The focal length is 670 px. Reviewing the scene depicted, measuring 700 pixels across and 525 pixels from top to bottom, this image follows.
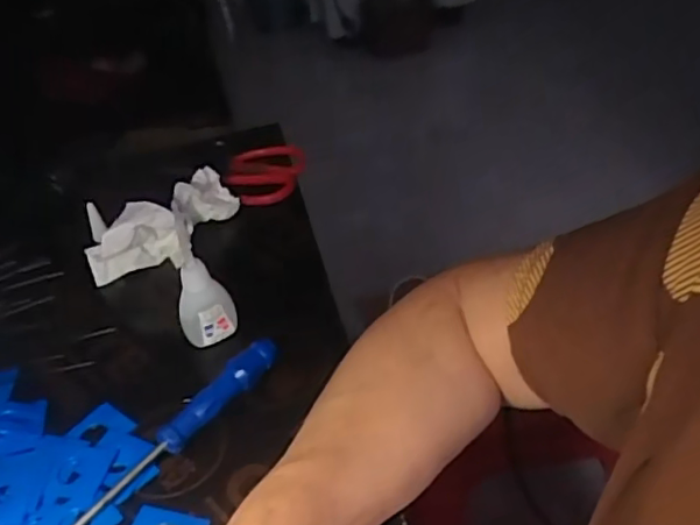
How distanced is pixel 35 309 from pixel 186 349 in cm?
12.6

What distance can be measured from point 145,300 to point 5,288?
0.106 meters

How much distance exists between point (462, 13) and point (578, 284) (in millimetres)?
2681

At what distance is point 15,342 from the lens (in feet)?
1.525

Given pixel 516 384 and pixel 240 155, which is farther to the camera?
pixel 240 155

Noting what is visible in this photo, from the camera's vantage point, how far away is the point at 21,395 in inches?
16.76

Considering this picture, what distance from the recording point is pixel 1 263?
1.701ft

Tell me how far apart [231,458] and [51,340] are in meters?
0.170

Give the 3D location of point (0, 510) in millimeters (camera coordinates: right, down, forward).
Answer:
(-191, 136, 368)

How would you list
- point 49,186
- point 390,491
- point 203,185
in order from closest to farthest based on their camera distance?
point 390,491 < point 203,185 < point 49,186

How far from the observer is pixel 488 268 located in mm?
380

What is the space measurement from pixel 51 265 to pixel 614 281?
410 millimetres

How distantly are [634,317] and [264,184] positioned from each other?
36.3cm

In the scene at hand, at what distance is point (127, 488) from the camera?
371 millimetres

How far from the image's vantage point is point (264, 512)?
0.273m

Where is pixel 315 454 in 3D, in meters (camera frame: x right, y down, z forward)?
(-0.016, 0.086, 0.303)

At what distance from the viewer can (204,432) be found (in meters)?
0.390

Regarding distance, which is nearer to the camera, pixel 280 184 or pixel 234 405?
pixel 234 405

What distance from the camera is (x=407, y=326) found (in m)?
0.372

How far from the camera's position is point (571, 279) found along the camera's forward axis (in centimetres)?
31.5

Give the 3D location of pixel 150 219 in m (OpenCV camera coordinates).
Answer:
(-0.142, -0.031, 0.480)

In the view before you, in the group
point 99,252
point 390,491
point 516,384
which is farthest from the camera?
point 99,252

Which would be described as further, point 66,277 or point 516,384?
point 66,277
